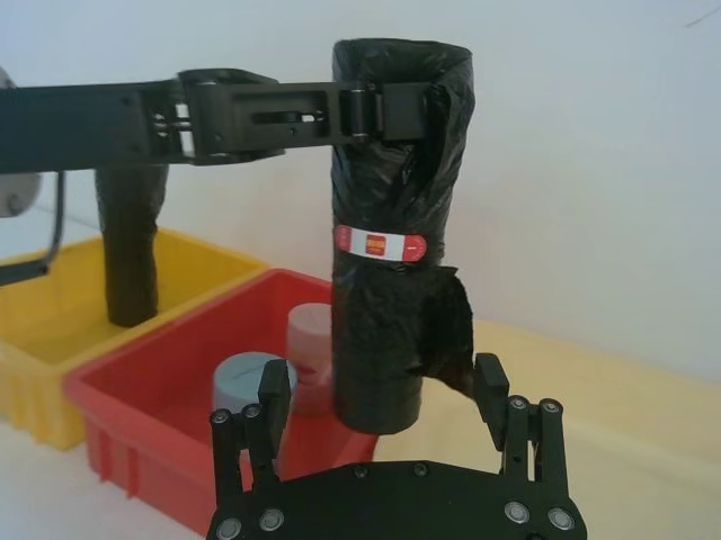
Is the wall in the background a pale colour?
Yes, it is pale.
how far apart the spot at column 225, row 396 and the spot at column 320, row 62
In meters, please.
0.352 m
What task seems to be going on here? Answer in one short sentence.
A black plastic roll seems to be being passed from one robot gripper to another.
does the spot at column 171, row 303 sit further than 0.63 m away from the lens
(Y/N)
N
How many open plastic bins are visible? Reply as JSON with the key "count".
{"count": 2}
